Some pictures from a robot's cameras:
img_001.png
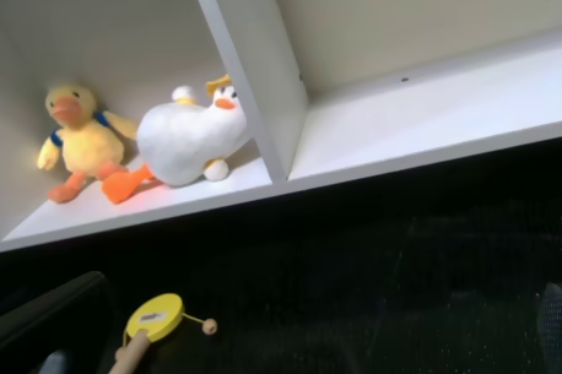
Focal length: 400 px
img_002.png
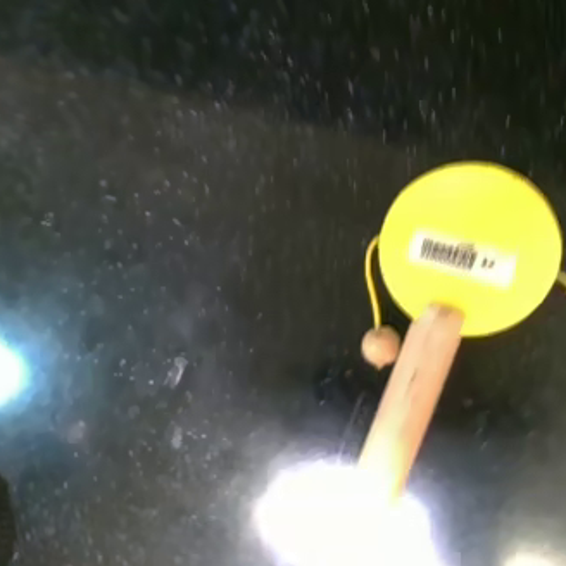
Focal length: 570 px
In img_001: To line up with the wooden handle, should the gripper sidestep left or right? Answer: Left.
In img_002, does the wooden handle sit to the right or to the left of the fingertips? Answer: Right.
